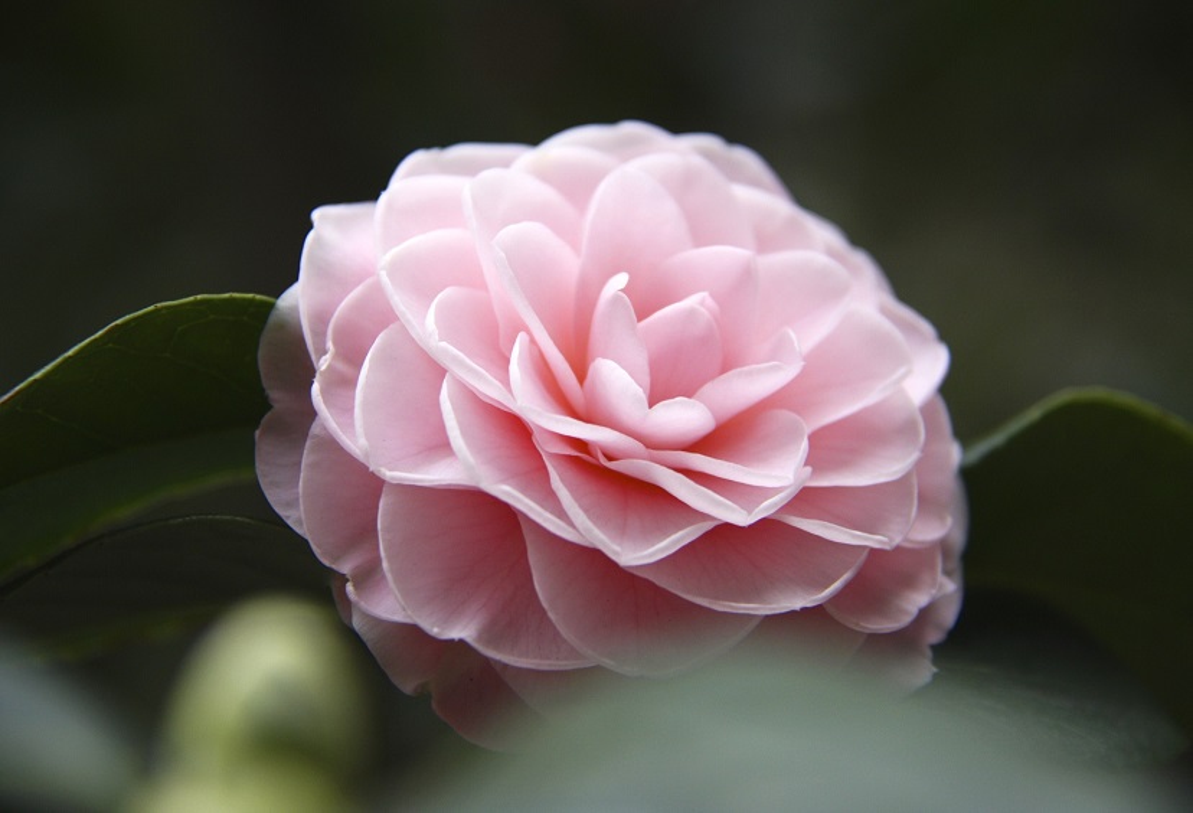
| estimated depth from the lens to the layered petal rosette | 7.8 inches |
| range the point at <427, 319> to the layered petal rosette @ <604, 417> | 1.0 inches |
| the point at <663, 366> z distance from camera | 8.1 inches |
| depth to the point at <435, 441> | 7.5 inches |
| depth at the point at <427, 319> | 7.5 inches |
